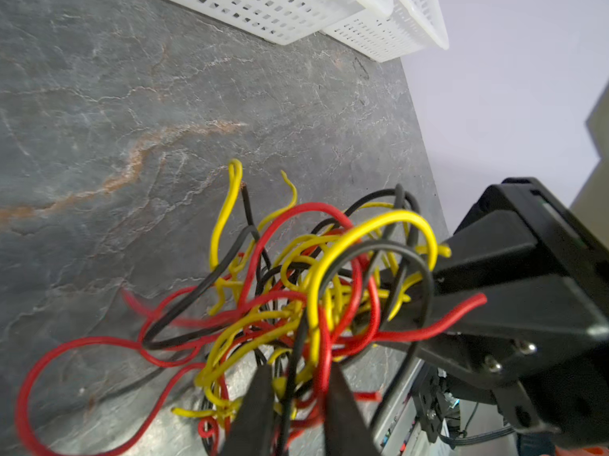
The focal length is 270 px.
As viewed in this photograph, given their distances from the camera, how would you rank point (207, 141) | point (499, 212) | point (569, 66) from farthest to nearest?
point (569, 66)
point (207, 141)
point (499, 212)

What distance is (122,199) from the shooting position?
148 mm

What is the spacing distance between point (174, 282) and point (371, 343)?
0.116 meters

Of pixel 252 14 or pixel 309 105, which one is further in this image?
pixel 309 105

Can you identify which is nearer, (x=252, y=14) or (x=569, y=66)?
(x=252, y=14)

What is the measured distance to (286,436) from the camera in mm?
78

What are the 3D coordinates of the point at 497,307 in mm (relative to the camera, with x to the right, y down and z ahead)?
(70, 27, 102)

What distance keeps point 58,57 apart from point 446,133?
66.5 centimetres

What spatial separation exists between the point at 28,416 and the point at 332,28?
41.5 centimetres

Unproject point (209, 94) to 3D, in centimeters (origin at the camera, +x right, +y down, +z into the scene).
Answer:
(-7.4, -9.7, 20.5)

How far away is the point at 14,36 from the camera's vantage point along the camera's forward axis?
0.413 ft

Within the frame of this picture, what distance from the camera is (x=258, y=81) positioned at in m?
0.249

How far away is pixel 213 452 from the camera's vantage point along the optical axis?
154 millimetres

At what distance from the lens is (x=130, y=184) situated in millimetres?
152

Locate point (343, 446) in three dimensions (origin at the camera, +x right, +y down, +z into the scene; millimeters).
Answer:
(8, 42, 56)

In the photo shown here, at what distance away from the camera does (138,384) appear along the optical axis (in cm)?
13.7

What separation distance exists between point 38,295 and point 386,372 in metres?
0.315

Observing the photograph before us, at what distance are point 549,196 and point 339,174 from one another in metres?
0.206

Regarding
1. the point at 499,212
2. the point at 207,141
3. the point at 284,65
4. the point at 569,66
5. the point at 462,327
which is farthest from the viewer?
the point at 569,66

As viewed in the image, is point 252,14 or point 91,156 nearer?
point 91,156

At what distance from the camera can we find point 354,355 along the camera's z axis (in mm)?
112

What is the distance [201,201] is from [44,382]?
115 mm

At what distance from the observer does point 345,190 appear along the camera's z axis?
32.3 centimetres
